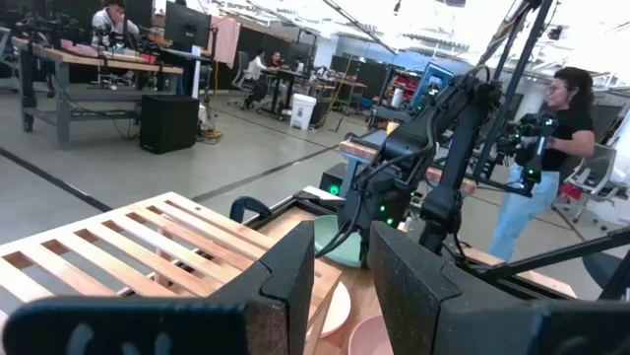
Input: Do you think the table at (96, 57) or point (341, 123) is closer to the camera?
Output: Of the table at (96, 57) and point (341, 123), nearest the camera position is the table at (96, 57).
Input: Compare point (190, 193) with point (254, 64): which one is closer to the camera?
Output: The nearer to the camera, of point (190, 193) and point (254, 64), is point (190, 193).
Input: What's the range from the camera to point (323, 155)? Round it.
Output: The camera sees point (323, 155) at a depth of 4.7 meters.
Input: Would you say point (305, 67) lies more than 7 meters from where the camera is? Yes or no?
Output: no
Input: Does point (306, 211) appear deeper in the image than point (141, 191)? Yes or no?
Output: no
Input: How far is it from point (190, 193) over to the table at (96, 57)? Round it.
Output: Point (190, 193) and the table at (96, 57) are 1.6 meters apart.
